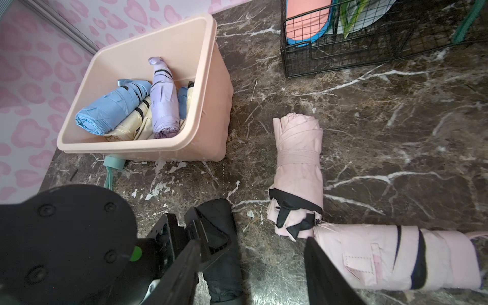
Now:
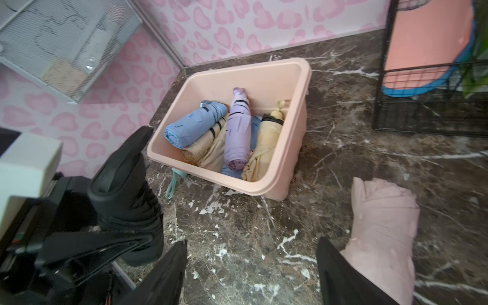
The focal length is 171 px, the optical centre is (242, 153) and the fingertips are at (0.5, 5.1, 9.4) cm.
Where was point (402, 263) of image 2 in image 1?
[312, 172]
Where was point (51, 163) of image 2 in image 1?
out of view
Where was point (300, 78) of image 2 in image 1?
[206, 31]
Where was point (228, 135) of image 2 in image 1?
[153, 107]
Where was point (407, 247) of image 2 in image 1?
[315, 160]
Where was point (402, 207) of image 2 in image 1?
[307, 130]
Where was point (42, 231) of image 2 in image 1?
out of view
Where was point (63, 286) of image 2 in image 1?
out of view
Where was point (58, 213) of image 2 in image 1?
out of view
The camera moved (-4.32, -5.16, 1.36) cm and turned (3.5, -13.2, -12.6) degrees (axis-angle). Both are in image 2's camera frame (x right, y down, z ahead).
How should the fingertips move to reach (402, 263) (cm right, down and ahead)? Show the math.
Same point in image 1: (312, 172)
Lens distortion: small, but non-square pixels can throw off triangulation
Depth ≈ 19.3 cm
Right of the camera ≈ 18.3 cm
Down from the camera ≈ 11.6 cm
Offset = (right, down, depth) - fingertips = (18.3, 11.6, 19.3) - (0.5, 5.1, 9.4) = (17.8, 6.5, 9.9) cm
Between the fingers? no
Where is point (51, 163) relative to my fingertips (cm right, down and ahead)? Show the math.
Same point in image 1: out of view, so can't triangulate
Depth ≈ 11.2 cm
Right of the camera = (x - centre x) * depth / focal length = (51 - 242) * 11.2 / 171 = -12.5 cm
Down from the camera = (y - centre y) * depth / focal length = (163 - 153) * 11.2 / 171 = 0.7 cm
Offset = (right, down, depth) - fingertips = (-12.5, 0.7, 11.2) - (0.5, 5.1, 9.4) = (-13.0, -4.4, 1.8) cm
Between the fingers? no
